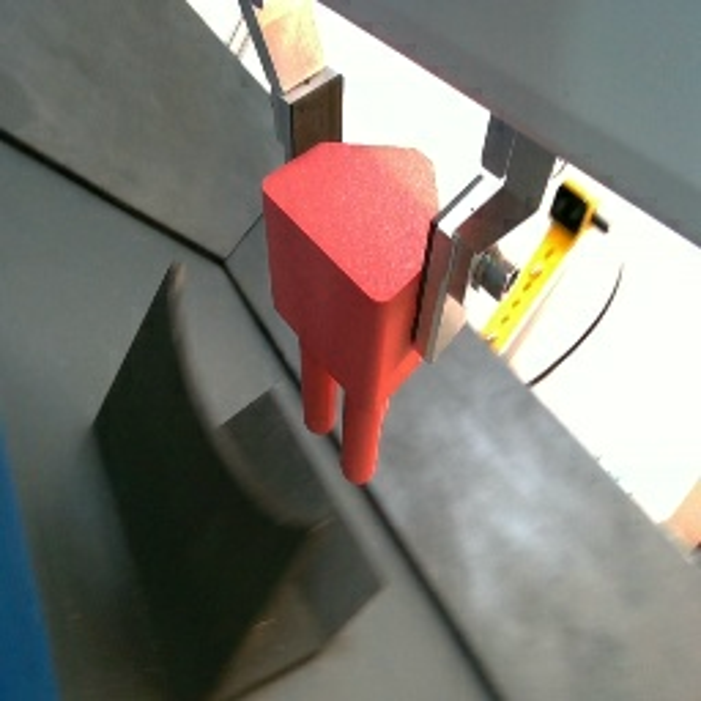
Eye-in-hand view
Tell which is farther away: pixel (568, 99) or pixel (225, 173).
Pixel (225, 173)
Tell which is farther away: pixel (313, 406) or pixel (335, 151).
Pixel (313, 406)
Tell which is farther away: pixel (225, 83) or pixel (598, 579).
Pixel (225, 83)
